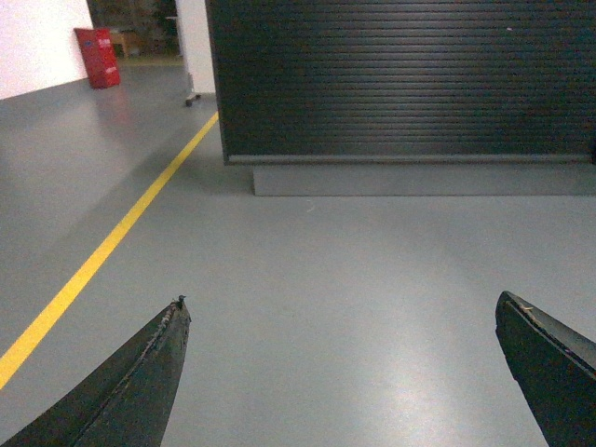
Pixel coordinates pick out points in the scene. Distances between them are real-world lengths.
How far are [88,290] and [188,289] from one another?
0.849ft

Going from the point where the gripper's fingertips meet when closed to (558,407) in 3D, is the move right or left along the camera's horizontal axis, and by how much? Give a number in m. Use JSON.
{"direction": "right", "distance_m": 0.044}

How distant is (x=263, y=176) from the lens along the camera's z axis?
4.752ft

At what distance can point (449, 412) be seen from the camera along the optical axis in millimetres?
687

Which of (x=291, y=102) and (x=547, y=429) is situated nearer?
(x=547, y=429)

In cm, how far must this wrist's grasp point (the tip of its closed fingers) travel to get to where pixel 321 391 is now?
69.2

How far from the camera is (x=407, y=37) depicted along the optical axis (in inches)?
46.02

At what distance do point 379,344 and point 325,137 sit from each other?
0.771 m

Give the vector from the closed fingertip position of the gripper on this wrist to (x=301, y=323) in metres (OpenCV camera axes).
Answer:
(-0.022, 0.191, 0.772)

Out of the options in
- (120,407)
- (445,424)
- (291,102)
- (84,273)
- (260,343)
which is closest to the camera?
(120,407)

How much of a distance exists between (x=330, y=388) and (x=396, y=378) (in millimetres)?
136

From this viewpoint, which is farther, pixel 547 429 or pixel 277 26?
pixel 277 26

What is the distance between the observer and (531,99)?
124.4cm

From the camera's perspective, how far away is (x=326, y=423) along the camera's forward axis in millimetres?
676

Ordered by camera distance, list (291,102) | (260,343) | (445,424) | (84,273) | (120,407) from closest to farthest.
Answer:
1. (120,407)
2. (445,424)
3. (260,343)
4. (84,273)
5. (291,102)

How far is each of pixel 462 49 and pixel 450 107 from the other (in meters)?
0.178

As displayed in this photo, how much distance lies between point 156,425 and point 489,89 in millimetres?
1412

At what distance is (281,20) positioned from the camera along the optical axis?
45.72 inches

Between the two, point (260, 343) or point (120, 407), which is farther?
point (260, 343)

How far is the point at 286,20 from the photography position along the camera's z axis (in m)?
1.159

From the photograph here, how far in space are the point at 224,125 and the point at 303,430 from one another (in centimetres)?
102.5

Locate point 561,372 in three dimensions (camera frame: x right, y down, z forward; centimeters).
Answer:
(5.2, 2.9, 7.6)

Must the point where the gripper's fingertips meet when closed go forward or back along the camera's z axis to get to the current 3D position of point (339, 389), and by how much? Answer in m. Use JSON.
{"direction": "forward", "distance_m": 0.630}

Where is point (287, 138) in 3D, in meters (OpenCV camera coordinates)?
(-0.070, -0.331, 1.330)

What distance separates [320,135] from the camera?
52.03 inches

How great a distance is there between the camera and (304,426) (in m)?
0.672

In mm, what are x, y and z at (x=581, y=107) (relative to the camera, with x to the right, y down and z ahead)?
(920, -418, 1251)
